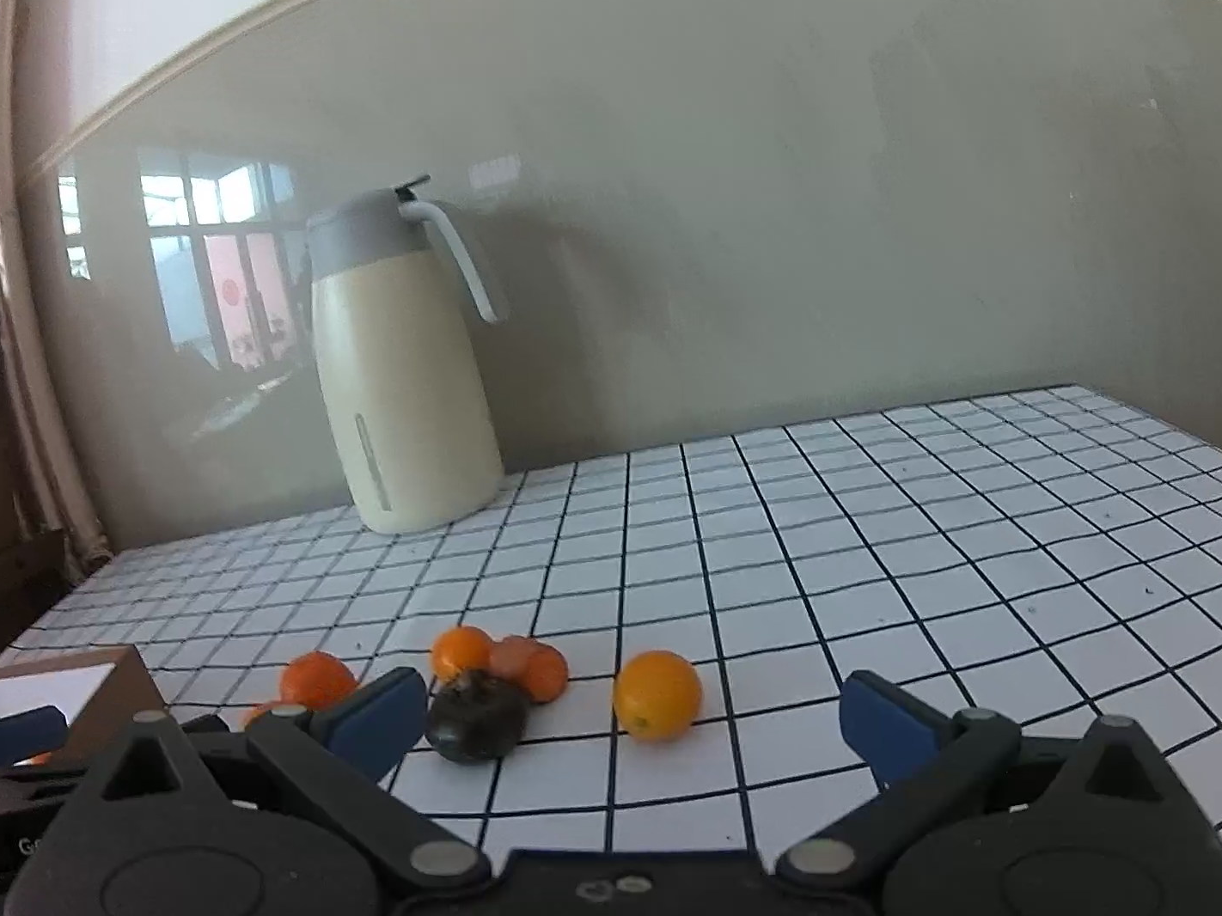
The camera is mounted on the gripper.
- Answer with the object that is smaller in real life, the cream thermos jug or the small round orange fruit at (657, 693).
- The small round orange fruit
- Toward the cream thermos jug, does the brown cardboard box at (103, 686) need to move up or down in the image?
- Up
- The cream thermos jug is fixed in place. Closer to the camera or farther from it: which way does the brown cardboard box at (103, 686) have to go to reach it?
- Farther
